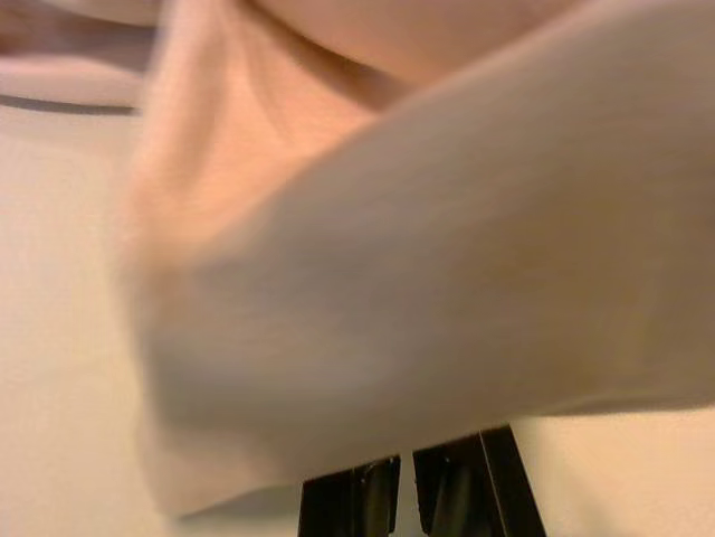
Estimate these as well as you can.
Taking 0.11 meters as the threshold, is the surface at 616,181 beyond it from the camera? Answer: nope
Please tell me the depth of the surface at 15,248 as seen from the camera. Answer: 0.154 meters
How far is the surface at 102,387 from the surface at 22,454? Answer: 0.028 meters
Distance of the surface at 22,454 from camera < 0.3 meters? Answer: yep
depth check: the surface at 102,387 vs the surface at 427,215, which is farther Answer: the surface at 102,387
the camera and the surface at 463,215 more than 0.15 meters apart? Answer: nope
Say the depth of the surface at 604,82. Answer: 0.064 meters
